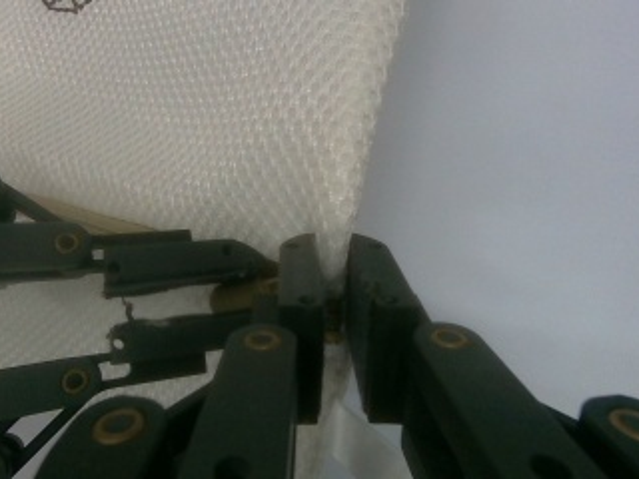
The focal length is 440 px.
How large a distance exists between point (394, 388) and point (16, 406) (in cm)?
7.8

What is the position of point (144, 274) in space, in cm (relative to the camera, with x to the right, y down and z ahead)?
(-4.1, 0.8, 9.9)

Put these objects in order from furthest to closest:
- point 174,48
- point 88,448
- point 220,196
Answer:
1. point 174,48
2. point 220,196
3. point 88,448

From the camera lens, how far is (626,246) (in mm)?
176

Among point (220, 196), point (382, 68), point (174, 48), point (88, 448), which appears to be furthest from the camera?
point (174, 48)

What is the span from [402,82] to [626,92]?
83 mm

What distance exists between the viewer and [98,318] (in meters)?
0.141

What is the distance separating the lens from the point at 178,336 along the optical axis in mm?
102

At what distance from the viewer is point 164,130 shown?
146 millimetres

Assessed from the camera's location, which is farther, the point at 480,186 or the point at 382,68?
the point at 480,186

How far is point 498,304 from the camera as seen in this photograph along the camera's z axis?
0.179m

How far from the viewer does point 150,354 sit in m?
0.097

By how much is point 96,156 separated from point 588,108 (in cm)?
18.5

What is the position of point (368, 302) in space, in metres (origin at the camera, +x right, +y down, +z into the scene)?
(0.008, 0.011, 0.078)

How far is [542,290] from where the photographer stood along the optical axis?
0.584 feet

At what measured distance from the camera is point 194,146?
0.137 m

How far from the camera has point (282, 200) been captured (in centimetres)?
11.6

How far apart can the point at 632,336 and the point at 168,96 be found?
199 millimetres

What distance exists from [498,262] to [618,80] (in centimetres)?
8.0

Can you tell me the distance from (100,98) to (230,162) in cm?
7.3

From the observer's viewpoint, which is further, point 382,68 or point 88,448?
point 382,68

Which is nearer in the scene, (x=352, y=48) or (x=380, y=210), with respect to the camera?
(x=352, y=48)

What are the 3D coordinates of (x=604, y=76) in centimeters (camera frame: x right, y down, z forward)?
(10.7, -6.1, 17.0)
